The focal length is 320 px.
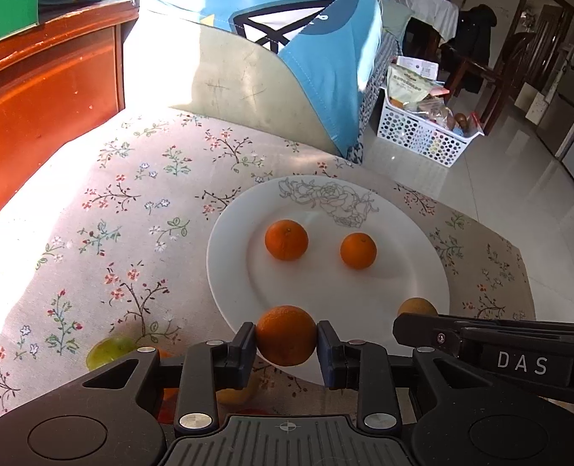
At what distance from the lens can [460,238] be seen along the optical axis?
0.316 metres

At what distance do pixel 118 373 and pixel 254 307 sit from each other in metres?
0.134

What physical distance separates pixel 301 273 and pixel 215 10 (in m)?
0.297

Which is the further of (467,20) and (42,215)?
(467,20)

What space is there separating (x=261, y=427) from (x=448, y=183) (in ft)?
4.017

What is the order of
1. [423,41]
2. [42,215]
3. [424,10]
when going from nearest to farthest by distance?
[42,215] < [424,10] < [423,41]

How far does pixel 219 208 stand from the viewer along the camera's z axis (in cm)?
27.9

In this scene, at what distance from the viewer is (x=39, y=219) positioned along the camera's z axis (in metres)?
0.232

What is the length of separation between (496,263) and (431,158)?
979 mm

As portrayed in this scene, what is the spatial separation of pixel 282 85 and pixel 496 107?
6.292ft

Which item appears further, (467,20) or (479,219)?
(467,20)

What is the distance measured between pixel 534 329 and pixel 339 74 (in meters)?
0.293

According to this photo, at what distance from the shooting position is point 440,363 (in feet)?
0.273

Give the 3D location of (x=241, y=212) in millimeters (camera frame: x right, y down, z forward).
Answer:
(-38, -17, 261)

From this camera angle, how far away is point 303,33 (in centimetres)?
27.7

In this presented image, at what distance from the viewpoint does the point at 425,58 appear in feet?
6.510

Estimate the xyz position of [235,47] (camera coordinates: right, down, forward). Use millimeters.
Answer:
(-58, -210, 307)

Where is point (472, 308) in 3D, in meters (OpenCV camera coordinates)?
(0.177, 0.069, 0.256)

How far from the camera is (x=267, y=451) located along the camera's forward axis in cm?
5.0

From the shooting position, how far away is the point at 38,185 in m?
0.258

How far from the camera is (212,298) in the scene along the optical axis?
0.717 feet

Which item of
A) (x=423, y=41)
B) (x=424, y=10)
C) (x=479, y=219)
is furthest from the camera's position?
(x=423, y=41)

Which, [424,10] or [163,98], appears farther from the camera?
[424,10]
